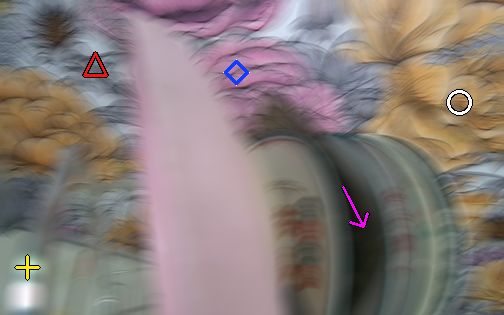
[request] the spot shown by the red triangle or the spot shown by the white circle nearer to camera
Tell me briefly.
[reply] The spot shown by the white circle sits closer.
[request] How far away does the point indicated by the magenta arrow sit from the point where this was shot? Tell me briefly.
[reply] Depth: 15.7 centimeters.
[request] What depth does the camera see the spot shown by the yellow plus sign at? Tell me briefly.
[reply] 14.9 centimeters, roughly.
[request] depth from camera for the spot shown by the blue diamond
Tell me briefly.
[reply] The depth is 41.1 centimeters.
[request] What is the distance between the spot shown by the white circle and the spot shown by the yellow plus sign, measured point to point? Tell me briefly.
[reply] Roughly 51.2 centimeters in a straight line.
